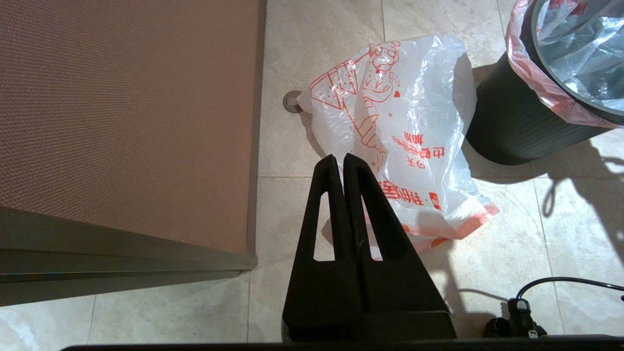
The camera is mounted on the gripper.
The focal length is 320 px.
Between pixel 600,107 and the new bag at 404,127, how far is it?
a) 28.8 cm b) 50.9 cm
a)

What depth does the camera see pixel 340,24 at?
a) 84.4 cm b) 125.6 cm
a)

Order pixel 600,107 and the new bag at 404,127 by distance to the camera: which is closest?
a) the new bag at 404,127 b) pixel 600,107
b)

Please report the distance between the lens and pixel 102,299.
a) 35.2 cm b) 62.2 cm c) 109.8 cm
b)

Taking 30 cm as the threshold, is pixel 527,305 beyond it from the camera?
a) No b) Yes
b)

